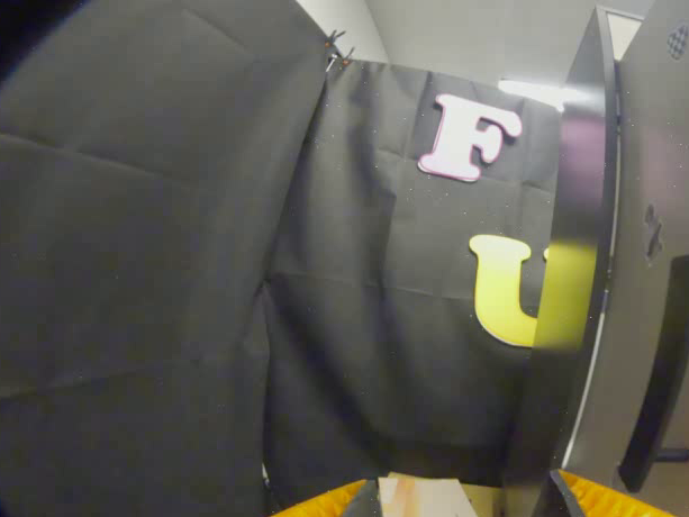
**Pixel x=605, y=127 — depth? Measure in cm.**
32.6

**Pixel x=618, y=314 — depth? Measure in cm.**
27.5

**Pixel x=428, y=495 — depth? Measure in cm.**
55.3

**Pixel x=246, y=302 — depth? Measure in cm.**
83.7

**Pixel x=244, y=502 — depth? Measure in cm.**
71.0

